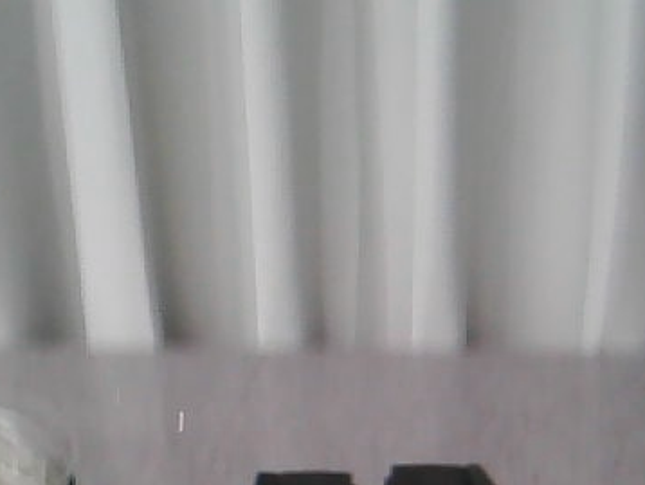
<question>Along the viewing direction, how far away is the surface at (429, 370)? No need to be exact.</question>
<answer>That's 695 millimeters.</answer>
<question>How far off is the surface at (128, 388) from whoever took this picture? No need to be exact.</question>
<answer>674 millimeters from the camera.</answer>
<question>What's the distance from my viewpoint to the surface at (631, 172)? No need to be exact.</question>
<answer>Approximately 678 millimeters.</answer>
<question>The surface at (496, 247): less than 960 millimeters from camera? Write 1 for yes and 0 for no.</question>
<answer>1</answer>
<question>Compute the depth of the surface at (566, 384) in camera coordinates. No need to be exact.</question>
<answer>Close to 662 millimeters.</answer>
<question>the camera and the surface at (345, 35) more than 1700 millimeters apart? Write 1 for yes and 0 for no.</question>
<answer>0</answer>
